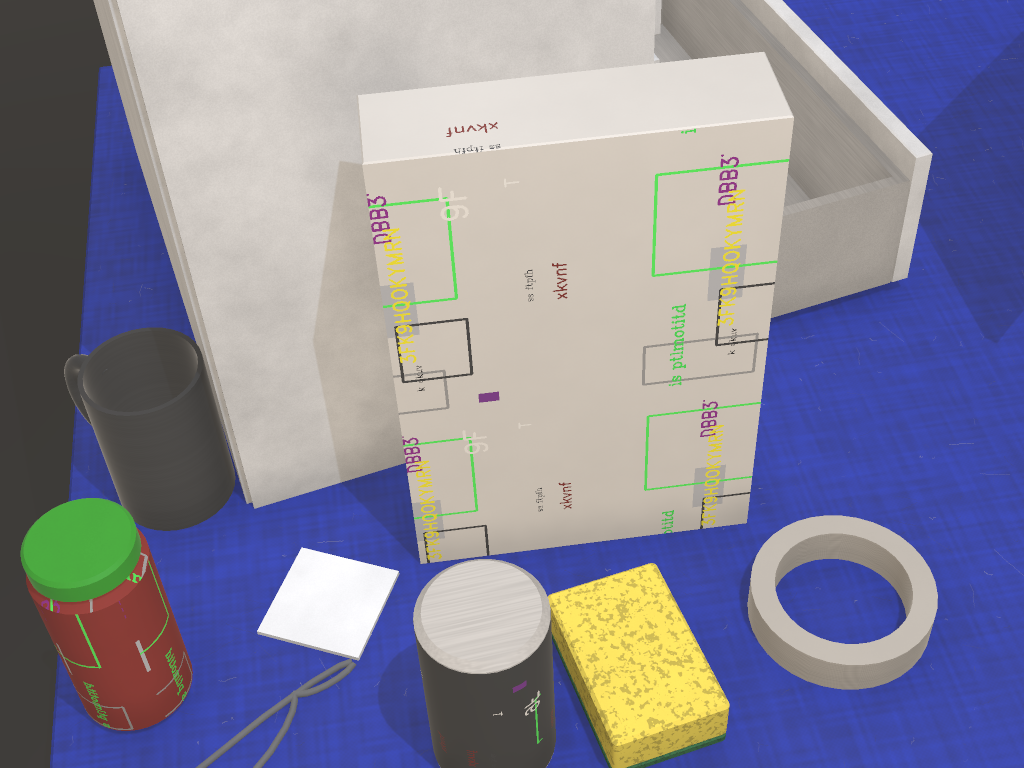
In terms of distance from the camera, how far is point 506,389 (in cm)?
76.0

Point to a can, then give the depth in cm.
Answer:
(487,666), 66.4 cm

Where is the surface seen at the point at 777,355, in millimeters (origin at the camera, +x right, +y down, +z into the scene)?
(179, -19, 967)

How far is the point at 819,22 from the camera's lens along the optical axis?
1.250 m

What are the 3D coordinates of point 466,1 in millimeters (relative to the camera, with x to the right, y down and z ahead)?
(-22, -187, 702)

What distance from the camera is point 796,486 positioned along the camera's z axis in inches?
34.91

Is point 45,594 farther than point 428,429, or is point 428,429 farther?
point 428,429

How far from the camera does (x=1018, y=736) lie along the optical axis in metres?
0.761

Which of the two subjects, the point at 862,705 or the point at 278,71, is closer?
the point at 278,71

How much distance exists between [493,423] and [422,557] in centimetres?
11.9

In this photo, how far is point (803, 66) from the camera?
40.44 inches

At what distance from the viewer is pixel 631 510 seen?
845 millimetres

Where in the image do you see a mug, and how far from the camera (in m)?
(164, 442), 0.830 m

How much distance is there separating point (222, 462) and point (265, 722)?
172mm

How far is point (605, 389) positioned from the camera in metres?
0.769

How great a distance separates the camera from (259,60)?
0.684 meters

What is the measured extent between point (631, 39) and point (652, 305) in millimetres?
143

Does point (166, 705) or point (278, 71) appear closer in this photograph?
point (278, 71)

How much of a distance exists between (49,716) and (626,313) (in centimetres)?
108.6
